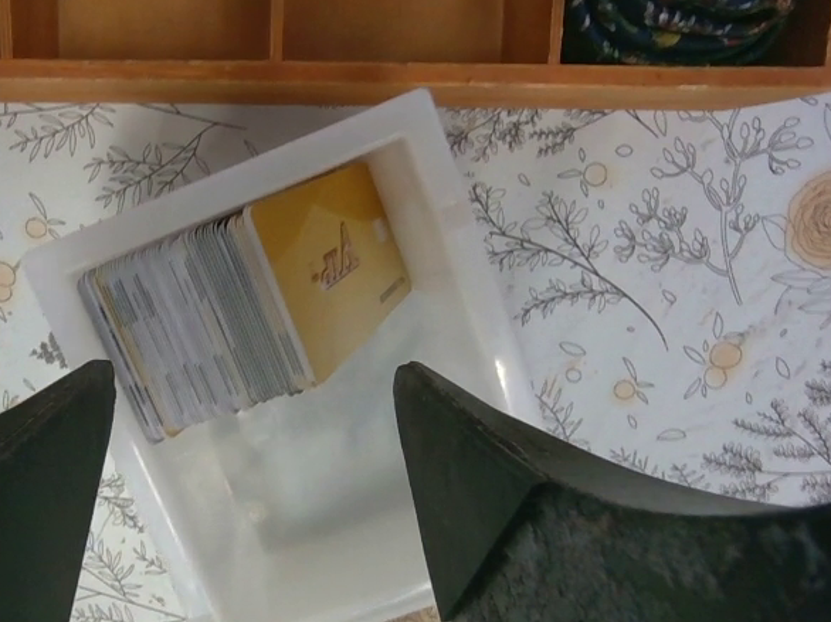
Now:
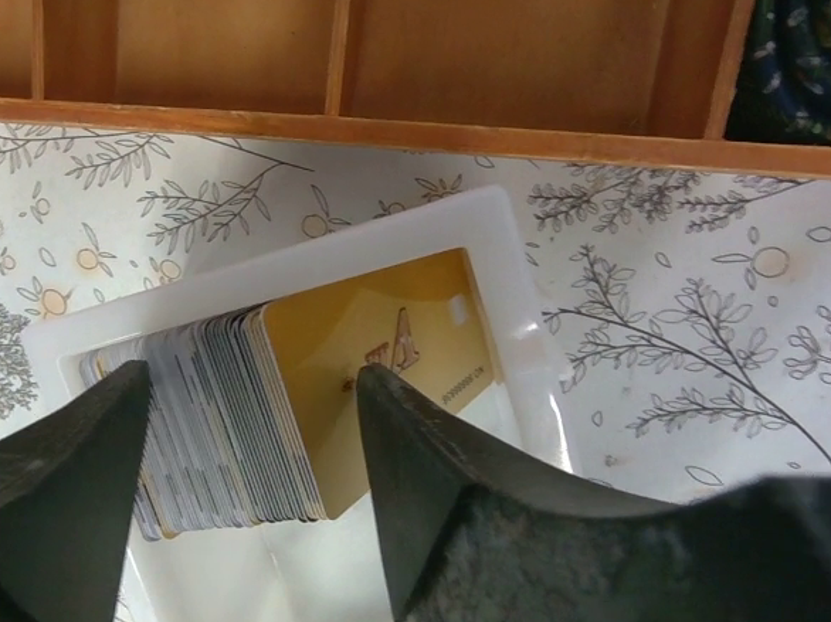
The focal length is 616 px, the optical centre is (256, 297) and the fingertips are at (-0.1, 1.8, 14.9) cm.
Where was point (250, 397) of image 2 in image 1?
[239, 290]
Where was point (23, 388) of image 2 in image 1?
out of view
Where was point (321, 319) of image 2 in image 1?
[293, 219]
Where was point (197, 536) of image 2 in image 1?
[196, 431]
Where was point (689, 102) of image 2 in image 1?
[533, 44]
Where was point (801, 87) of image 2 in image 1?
[602, 26]
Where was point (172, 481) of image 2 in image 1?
[172, 379]
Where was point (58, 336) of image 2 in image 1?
[54, 258]
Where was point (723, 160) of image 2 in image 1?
[563, 79]
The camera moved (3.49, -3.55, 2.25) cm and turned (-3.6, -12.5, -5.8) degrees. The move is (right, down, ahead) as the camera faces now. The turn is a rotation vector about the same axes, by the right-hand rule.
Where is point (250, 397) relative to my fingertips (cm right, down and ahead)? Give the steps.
In image 1: (239, 290)
Lens distortion: small
With the camera's turn undone = (239, 290) rotated by (3.6, 12.5, 5.8) degrees = (378, 256)
Parallax in y = 256 - 397 = -141 px
Pixels from centre = 256 - 297 = -41 px
Depth = (focal length * move down - pixels from centre * move ahead) / parallax = (616 * (-3.55) - (-41) * 2.25) / (-141) = (-2186.8 - (-92.25)) / (-141) = -2094.55 / (-141) = 14.9 cm
Right of the camera = (x - centre x) * depth / focal length = (250 - 256) * 14.9 / 616 = -0.1 cm
Down from the camera = (y - centre y) * depth / focal length = (397 - 297) * 14.9 / 616 = 2.4 cm
Offset = (right, down, depth) - fingertips = (-0.1, 2.4, 14.9) - (-0.1, 1.8, 14.9) = (0.0, 0.6, 0.0) cm
If I closed now, would that point be between the fingertips? yes
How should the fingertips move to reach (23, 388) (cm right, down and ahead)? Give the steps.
In image 1: out of view, so can't triangulate
Estimated depth ~ 25.6 cm
Right of the camera = (x - centre x) * depth / focal length = (23 - 256) * 25.6 / 616 = -9.7 cm
Down from the camera = (y - centre y) * depth / focal length = (388 - 297) * 25.6 / 616 = 3.8 cm
Offset = (right, down, depth) - fingertips = (-9.7, 3.8, 25.6) - (-0.1, 1.8, 14.9) = (-9.6, 2.0, 10.7) cm
If I closed now, would that point be between the fingertips? no
